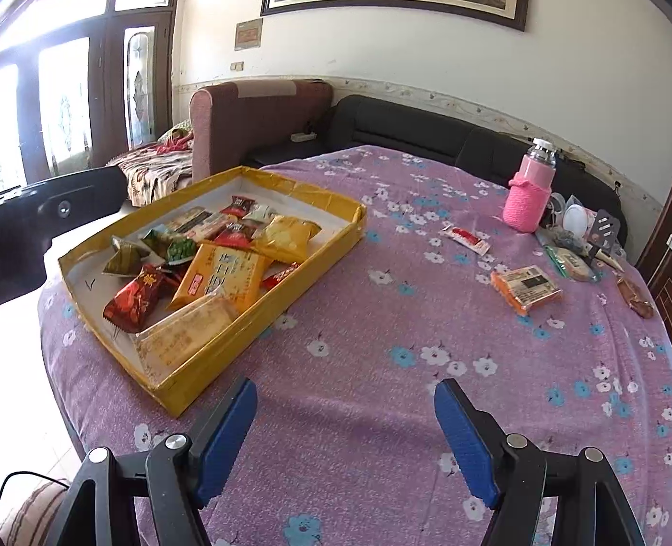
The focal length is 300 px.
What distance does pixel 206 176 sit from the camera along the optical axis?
1.326m

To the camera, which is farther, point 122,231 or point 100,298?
point 122,231

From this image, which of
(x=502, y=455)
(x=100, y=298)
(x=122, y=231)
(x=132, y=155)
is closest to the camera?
(x=502, y=455)

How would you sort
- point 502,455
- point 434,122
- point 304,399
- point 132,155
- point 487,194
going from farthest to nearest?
point 132,155 > point 434,122 > point 487,194 > point 304,399 > point 502,455

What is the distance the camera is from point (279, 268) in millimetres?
291

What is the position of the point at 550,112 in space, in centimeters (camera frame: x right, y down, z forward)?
(117.7, -94.7, 114.1)

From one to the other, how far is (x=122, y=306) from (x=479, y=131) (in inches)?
65.38

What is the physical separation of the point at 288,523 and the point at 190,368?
11.1 cm

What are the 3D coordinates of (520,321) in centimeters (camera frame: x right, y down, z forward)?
(20.7, 5.0, 28.1)

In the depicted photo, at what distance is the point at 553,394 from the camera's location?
20.5 centimetres

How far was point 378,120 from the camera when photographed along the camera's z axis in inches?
59.90

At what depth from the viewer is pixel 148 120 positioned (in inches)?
93.63

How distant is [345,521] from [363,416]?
0.233ft

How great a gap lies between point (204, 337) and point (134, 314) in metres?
0.072

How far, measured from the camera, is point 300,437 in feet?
0.543

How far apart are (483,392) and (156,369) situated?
25.8 cm

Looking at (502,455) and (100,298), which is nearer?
(502,455)

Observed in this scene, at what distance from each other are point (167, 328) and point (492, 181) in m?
1.527

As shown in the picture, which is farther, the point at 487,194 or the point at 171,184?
the point at 171,184

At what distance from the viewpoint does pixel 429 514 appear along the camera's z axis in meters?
0.129

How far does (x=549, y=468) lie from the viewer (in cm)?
5.2

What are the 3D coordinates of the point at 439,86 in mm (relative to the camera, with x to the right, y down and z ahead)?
(596, -1131, 1431)

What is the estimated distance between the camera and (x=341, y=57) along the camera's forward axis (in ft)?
5.309
